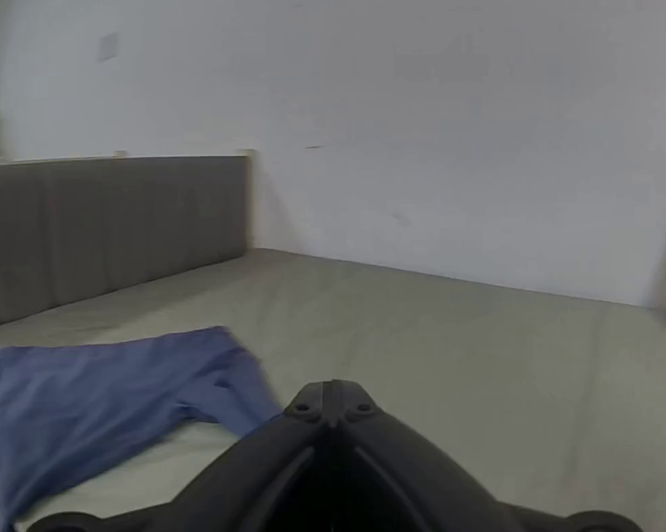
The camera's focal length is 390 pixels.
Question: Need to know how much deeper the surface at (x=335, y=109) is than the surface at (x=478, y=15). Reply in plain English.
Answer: In this image, the surface at (x=335, y=109) is behind the surface at (x=478, y=15) by roughly 11.3 inches.

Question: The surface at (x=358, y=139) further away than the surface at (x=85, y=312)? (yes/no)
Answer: yes

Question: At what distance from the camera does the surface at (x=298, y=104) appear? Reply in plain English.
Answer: Along the camera's viewing axis, the surface at (x=298, y=104) is 51.2 inches out.

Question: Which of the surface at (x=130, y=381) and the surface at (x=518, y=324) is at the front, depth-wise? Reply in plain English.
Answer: Comparing how far the surface at (x=130, y=381) and the surface at (x=518, y=324) are from the camera, the nearer is the surface at (x=130, y=381).

